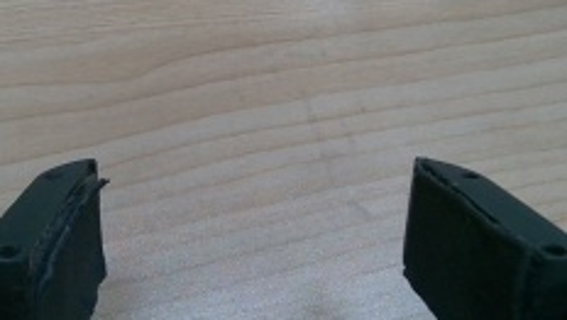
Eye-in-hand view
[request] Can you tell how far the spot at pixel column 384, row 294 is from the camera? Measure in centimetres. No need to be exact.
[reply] Maybe 13 cm.
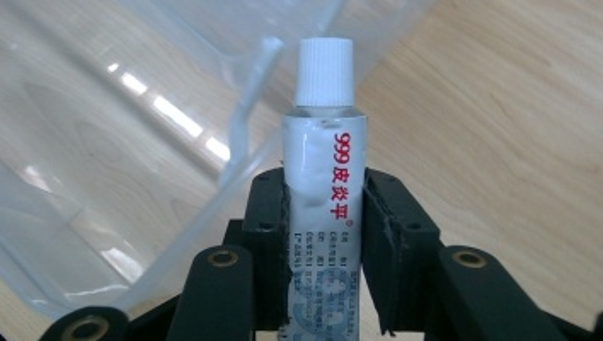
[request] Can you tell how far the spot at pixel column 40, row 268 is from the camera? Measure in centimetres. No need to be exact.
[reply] Maybe 24 cm.
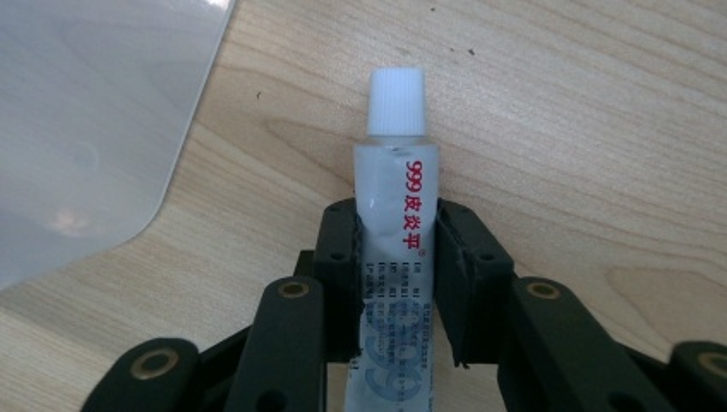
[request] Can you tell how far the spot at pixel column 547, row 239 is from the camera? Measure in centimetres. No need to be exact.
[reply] Maybe 11 cm.
